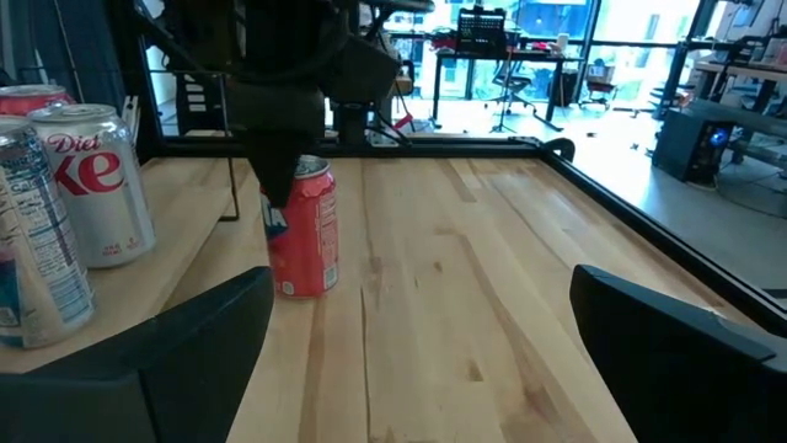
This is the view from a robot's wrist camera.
Q1. Quick check: fingertips to the silver can near 47,308, along the approach axis, how far?
A1. 12.5 cm

Q2. what sideways move puts the gripper in line with the red can near 26,97?
A2. left by 31.5 cm

Q3. To point directly at the red can near 26,97, which way does the arm need to shift in the wrist camera view, upward or downward?
A3. up

Q4. Move the end effector until it points at the silver can near 47,308 — how far in each direction, sideways and vertical?
A4. left by 23.3 cm, then down by 8.7 cm

